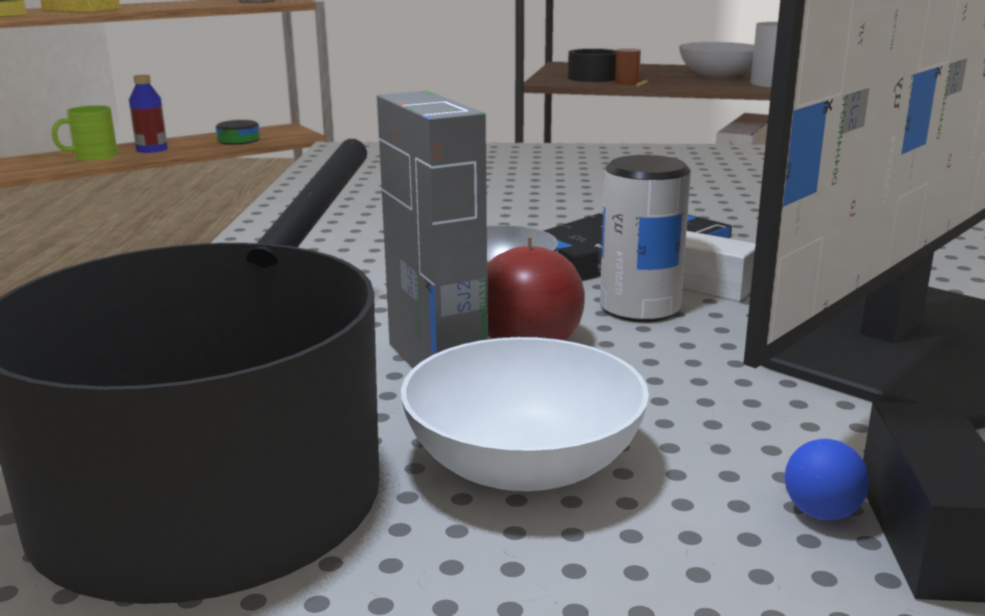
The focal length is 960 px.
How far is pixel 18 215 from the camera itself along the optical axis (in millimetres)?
4298

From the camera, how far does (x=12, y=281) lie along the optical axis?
138.57 inches

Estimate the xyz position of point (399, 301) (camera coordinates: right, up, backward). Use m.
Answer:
(-0.067, 0.005, -0.692)

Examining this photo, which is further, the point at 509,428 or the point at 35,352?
the point at 509,428

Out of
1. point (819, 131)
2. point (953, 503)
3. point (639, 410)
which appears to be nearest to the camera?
point (953, 503)

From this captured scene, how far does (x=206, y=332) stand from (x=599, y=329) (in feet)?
0.989

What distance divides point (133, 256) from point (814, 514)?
0.415m

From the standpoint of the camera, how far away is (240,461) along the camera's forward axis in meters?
0.438

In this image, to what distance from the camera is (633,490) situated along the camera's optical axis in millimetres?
543

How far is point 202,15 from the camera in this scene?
175.4 centimetres

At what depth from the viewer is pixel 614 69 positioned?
1.749 metres

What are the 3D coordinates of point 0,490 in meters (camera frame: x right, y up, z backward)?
(-0.280, -0.104, -0.547)

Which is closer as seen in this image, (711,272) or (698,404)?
(698,404)

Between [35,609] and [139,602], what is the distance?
4.8 cm

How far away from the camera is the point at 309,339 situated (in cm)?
60.0

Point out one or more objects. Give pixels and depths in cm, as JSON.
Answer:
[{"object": "block", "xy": [718, 266], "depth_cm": 80.6}, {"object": "ball", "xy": [826, 479], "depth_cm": 49.3}]

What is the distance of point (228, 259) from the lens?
1.953 ft

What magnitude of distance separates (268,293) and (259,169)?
464.4 centimetres
